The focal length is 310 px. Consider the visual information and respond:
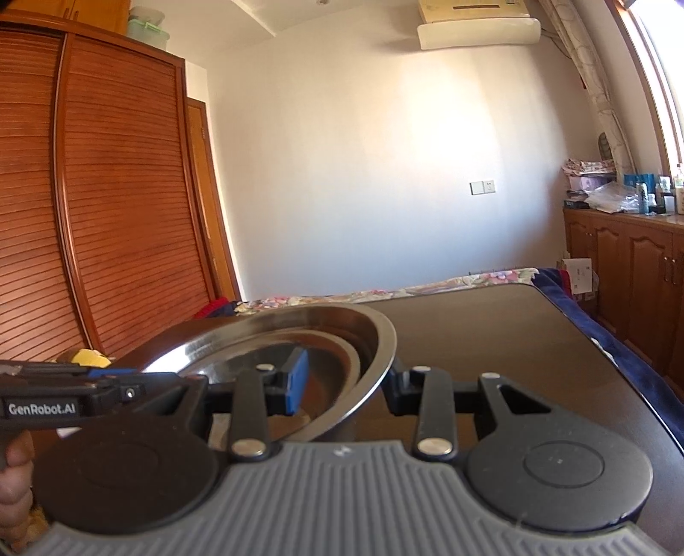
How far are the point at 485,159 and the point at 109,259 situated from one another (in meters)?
2.12

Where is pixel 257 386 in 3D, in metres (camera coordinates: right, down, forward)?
(-0.023, 0.029, 0.079)

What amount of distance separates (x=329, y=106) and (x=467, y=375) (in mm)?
2206

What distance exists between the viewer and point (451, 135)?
6.089ft

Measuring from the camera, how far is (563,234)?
1.79 metres

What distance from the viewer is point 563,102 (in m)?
1.54

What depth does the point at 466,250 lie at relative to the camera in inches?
79.24

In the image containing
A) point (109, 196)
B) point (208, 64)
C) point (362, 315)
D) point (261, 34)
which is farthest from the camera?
point (208, 64)

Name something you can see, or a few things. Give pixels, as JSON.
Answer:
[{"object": "large bowl", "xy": [375, 341]}]

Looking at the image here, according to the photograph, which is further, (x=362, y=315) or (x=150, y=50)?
(x=150, y=50)

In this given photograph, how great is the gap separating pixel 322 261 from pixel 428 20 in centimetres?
190.2

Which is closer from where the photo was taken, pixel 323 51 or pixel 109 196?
pixel 109 196

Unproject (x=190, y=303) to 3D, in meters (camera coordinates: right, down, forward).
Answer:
(-0.675, 0.102, 1.268)

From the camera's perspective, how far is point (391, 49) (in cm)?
178.5

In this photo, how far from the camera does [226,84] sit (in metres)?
2.15

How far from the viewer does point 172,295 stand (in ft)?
3.82

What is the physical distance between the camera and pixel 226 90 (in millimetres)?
2160

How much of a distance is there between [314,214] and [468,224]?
107.4cm
